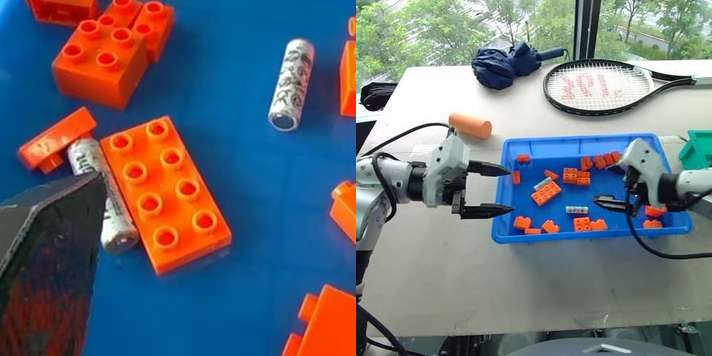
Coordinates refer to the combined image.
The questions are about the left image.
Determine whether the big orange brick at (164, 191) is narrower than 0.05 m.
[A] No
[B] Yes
B
